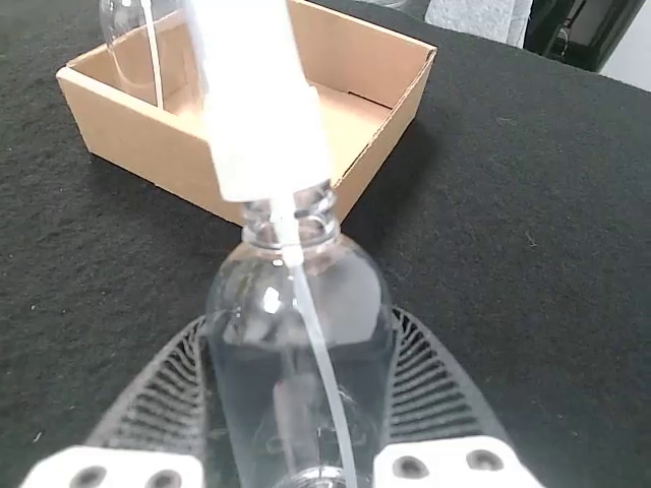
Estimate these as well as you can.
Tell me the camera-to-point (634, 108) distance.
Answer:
That's 35.2 centimetres.
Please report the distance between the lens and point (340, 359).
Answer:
I'd say 12.8 centimetres.
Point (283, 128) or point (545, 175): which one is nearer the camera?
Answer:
Going with point (283, 128).
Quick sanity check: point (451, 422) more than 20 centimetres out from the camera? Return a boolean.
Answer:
false
